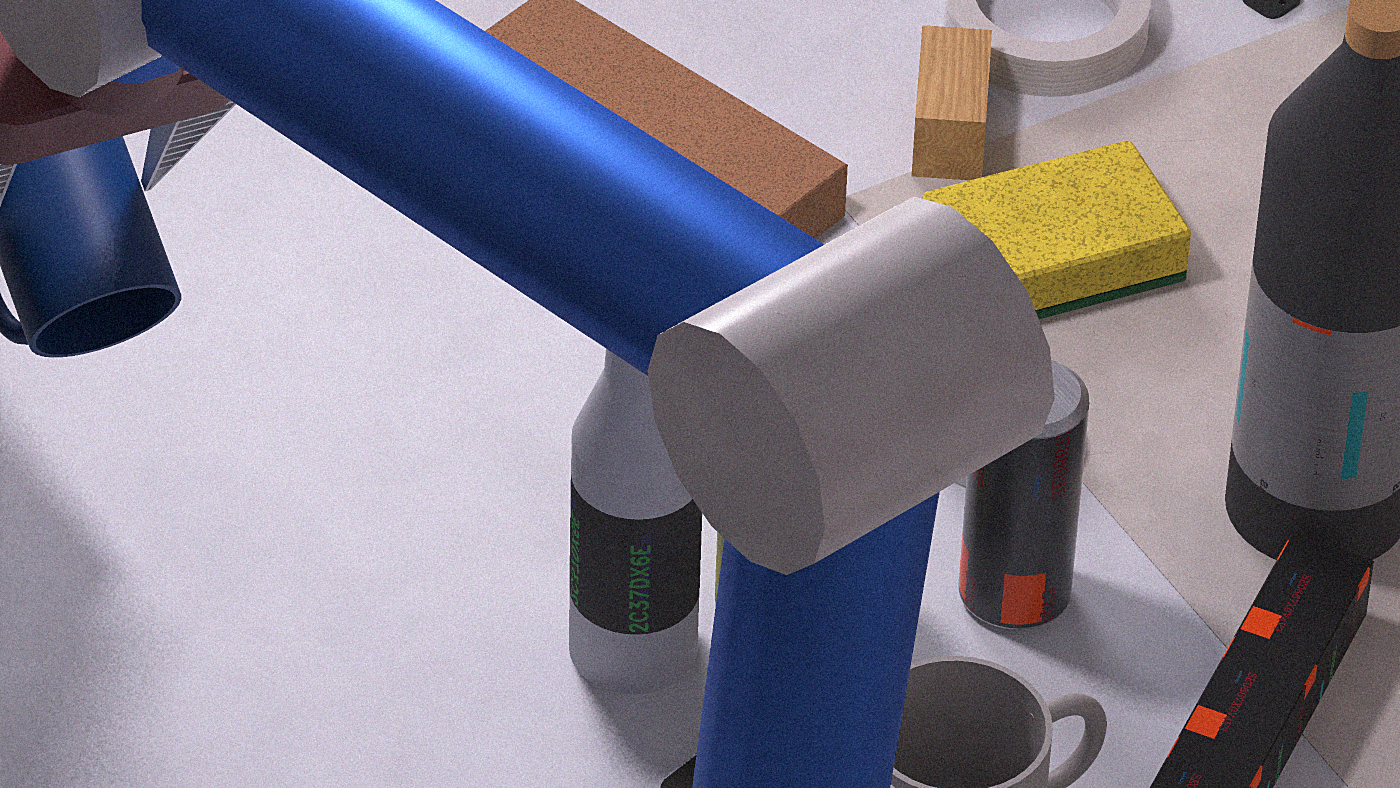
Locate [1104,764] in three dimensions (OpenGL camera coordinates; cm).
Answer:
(18.5, -17.0, -285.6)

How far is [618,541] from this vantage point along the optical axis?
9.225ft

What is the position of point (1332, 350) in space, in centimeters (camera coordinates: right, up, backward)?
(28.9, 2.0, -284.8)

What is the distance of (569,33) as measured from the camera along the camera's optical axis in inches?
124.27

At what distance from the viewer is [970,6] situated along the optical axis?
3.20 m

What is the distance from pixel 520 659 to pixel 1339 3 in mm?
633

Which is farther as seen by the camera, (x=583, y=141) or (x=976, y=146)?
(x=976, y=146)

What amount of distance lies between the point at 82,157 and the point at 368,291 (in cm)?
27.5

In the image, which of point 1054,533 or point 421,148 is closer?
point 421,148

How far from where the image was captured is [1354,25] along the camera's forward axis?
2758mm

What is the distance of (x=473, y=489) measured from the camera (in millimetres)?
2974

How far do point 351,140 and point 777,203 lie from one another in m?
0.64

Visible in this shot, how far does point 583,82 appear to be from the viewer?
10.269 feet

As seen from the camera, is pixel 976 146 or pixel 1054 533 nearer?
pixel 1054 533

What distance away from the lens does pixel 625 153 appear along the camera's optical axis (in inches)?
94.14

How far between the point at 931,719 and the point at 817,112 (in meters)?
0.47

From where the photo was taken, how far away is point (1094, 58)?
3174 millimetres
